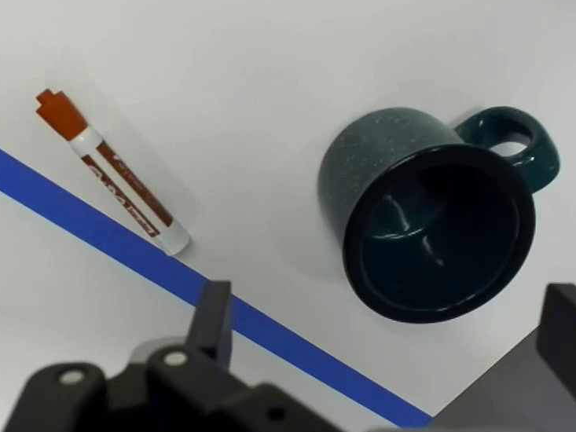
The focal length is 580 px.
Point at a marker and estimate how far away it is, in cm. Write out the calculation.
Location: (121, 181)
Edge pixels: (41, 92), (183, 249)
Size in the image = sqrt((183 - 41)^2 + (249 - 92)^2) = 212 px
Actual size: about 12.3 cm
Distance from the camera = focal length * actual size / size in the image = 580 * 12.3 / 212 = 33.7 cm
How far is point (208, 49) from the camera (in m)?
0.32
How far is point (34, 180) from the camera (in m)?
0.34
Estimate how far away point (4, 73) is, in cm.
31.4
